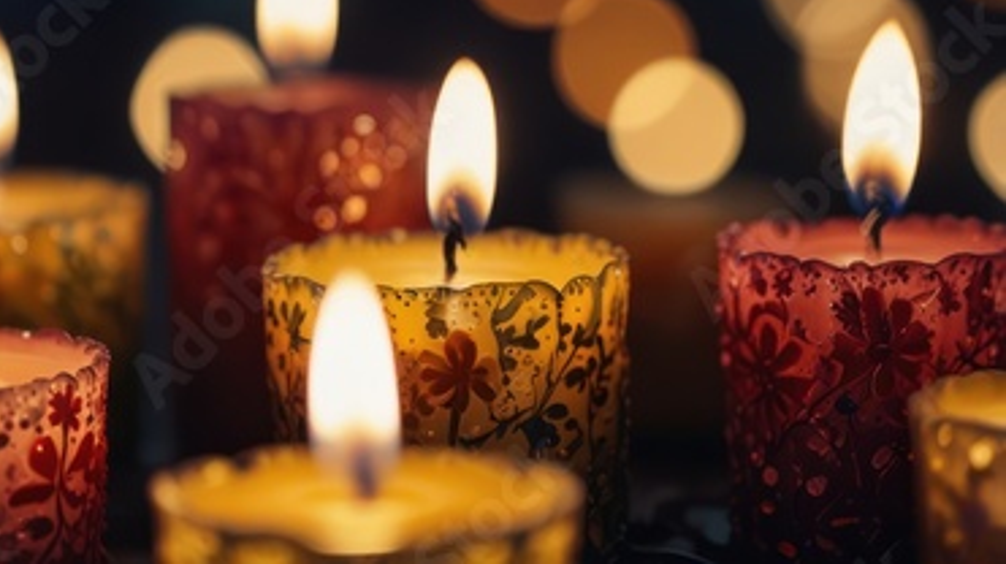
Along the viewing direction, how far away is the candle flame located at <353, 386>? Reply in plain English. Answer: Seen from the camera, the candle flame located at <353, 386> lies at a depth of 40.6 centimeters.
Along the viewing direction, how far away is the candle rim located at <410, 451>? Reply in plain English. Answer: Seen from the camera, the candle rim located at <410, 451> lies at a depth of 42.2 centimeters.
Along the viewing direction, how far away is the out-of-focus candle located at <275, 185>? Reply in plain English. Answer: Seen from the camera, the out-of-focus candle located at <275, 185> lies at a depth of 54.0 centimeters.
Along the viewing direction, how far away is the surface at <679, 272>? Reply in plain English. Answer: Seen from the camera, the surface at <679, 272> lies at a depth of 56.1 centimeters.
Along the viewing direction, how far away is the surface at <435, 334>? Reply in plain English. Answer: Seen from the camera, the surface at <435, 334> lies at a depth of 46.6 centimeters.
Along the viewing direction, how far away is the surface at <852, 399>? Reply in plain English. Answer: Seen from the camera, the surface at <852, 399> lies at a depth of 47.5 centimeters.
